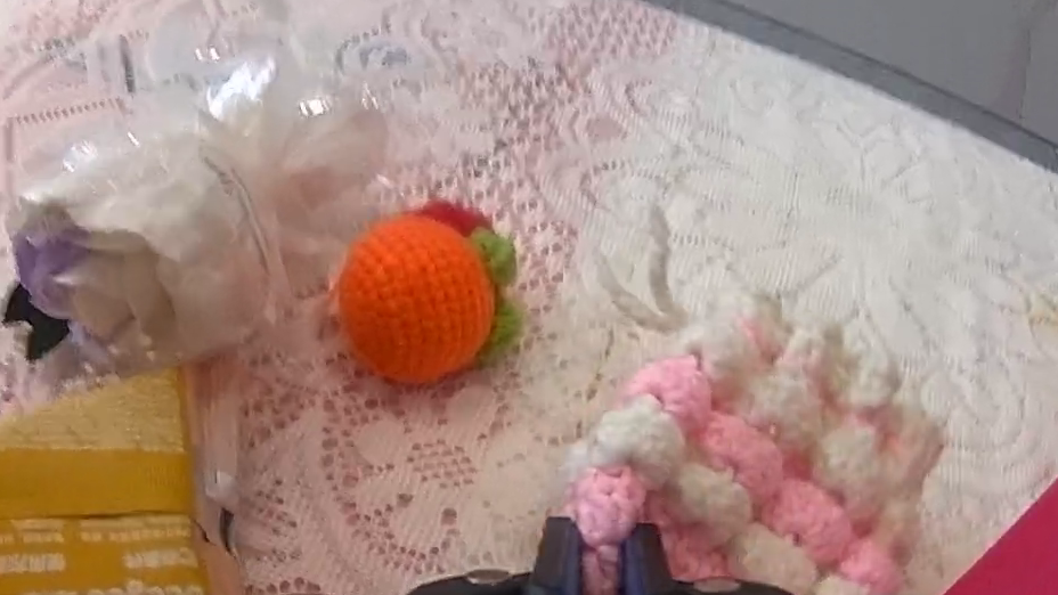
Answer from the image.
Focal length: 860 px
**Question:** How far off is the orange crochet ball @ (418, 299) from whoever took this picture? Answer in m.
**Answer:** 0.20 m

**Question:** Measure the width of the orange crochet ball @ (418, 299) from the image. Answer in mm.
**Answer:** 38 mm

